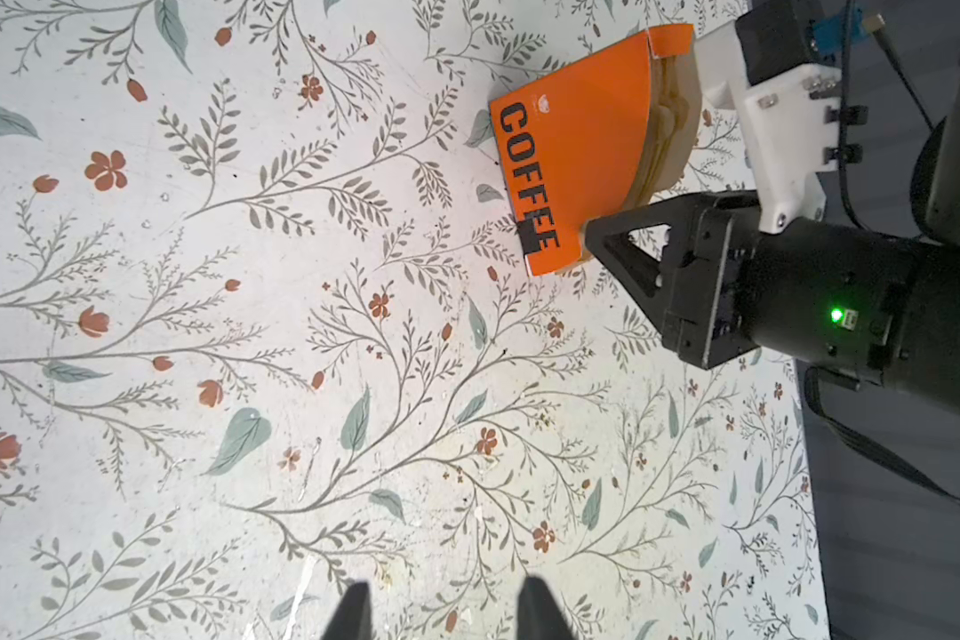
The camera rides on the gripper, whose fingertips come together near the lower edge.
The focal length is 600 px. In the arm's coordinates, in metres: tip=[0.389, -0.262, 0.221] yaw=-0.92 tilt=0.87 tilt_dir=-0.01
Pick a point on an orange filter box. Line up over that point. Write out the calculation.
Orange filter box: at (594, 129)
Going straight down, the gripper lands at: (154, 474)
Error right in the picture ≈ 0.203 m
Error up in the picture ≈ 0.169 m
Picture right, in the arm's axes = (cos(yaw), sin(yaw)) = (cos(-0.92), sin(-0.92)) = (0.606, -0.796)
Picture up, in the arm's axes = (-sin(yaw), cos(yaw)) = (0.796, 0.606)
Move = error right × picture right + error up × picture up = 0.203 × (0.606, -0.796) + 0.169 × (0.796, 0.606) = (0.258, -0.059) m
Goal = tip + move = (0.389, -0.262) + (0.258, -0.059) = (0.647, -0.321) m
Length of the move = √(0.258² + (-0.059)²) = 0.265 m
Already lined up (within 0.02 m)? 0.265 ≥ 0.02, so no
